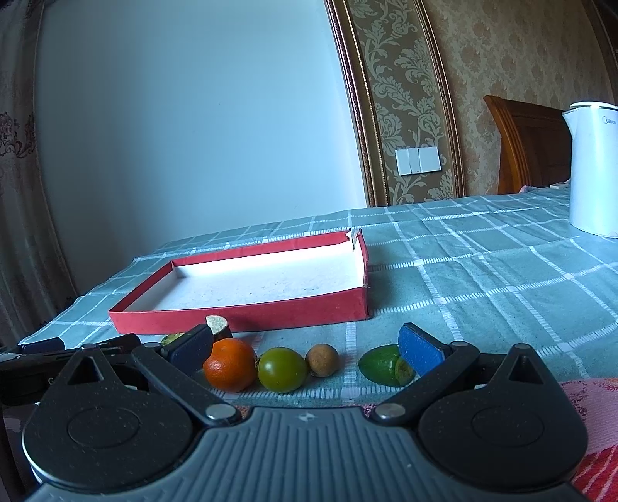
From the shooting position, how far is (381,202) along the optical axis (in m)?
0.939

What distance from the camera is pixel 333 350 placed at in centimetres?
20.7

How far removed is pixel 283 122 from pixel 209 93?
0.940ft

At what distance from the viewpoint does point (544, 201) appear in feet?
1.739

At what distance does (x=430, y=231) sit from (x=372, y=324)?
29.3 centimetres

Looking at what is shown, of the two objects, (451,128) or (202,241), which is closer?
(202,241)

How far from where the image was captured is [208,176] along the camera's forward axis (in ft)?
3.034

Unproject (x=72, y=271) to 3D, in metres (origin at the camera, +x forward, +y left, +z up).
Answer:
(0.923, 0.982, -0.058)

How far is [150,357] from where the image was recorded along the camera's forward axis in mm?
76

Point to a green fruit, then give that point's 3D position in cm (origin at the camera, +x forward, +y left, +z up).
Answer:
[378,365], at (18.0, -4.9, -7.2)

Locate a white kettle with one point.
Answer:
(591, 169)

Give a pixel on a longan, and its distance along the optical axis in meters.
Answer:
(321, 359), 0.199 meters

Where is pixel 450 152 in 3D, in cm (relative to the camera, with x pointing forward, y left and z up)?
(92.3, -53.3, 39.0)

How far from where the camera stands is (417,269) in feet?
1.151

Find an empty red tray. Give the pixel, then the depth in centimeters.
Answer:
(239,319), 27.5 centimeters

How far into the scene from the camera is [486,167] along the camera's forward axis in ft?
3.324

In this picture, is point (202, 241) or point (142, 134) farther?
point (142, 134)

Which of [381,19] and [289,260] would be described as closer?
[289,260]

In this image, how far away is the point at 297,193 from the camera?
38.42 inches

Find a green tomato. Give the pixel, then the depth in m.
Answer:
(282, 368), 0.187 m

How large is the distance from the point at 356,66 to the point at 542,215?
0.721 m

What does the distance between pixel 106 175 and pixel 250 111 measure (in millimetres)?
588
